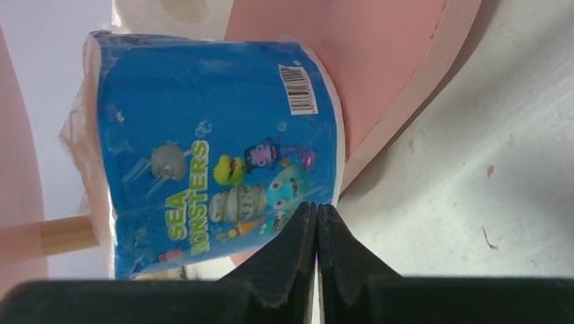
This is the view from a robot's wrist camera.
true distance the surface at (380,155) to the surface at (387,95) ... 5.9 centimetres.
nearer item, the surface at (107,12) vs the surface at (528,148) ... The surface at (528,148).
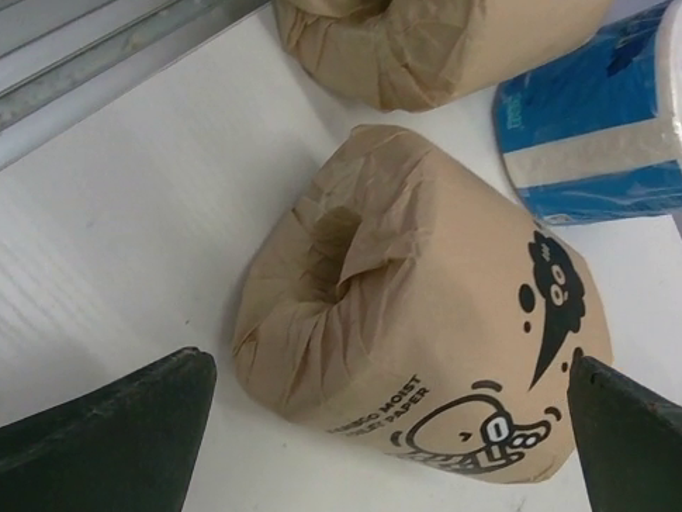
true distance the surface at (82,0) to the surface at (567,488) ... 35.7 centimetres.
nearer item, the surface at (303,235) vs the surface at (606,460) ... The surface at (606,460).
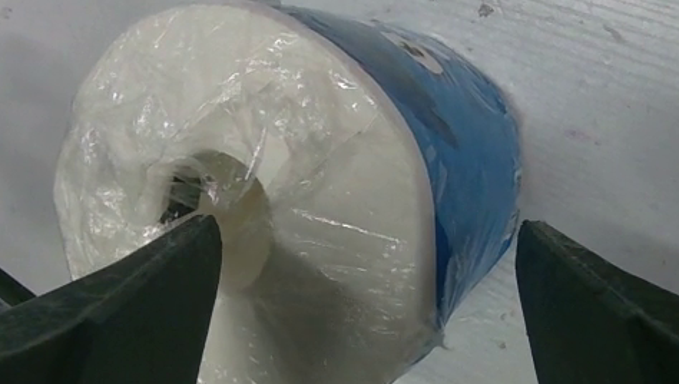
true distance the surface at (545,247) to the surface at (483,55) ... 11.1 centimetres.
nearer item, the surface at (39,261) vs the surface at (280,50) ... The surface at (280,50).
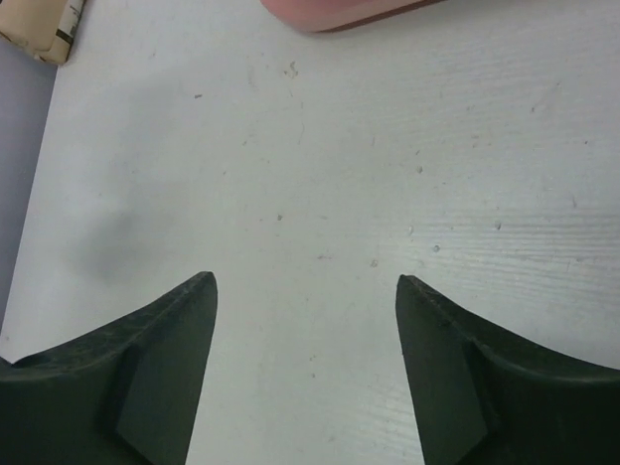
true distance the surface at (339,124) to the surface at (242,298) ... 15.8 centimetres.
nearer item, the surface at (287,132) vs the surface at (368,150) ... The surface at (368,150).
